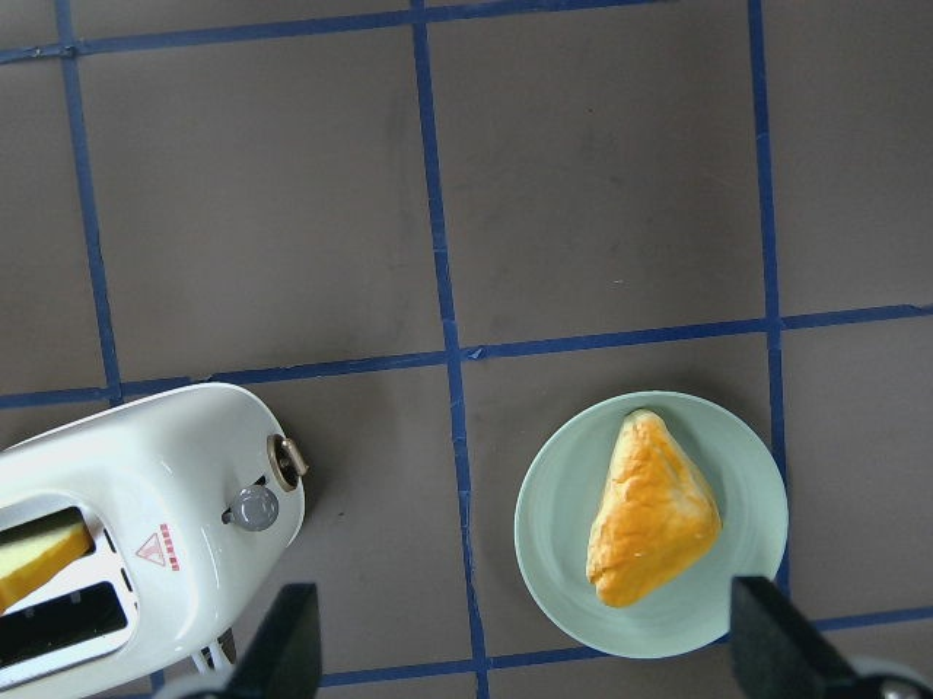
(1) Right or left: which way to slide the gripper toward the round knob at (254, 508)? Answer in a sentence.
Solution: I'd say left.
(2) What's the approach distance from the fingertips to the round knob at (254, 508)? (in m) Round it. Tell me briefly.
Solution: About 0.19 m, forward only.
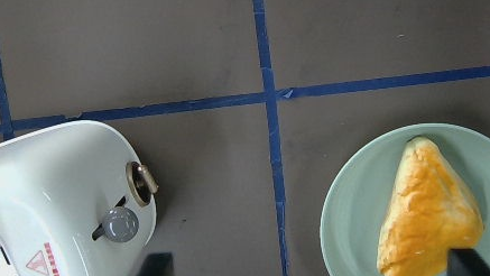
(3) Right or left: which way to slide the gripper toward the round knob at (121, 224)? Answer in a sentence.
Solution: I'd say left.
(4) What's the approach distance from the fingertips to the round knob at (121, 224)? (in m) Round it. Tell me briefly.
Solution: About 0.18 m, forward only.
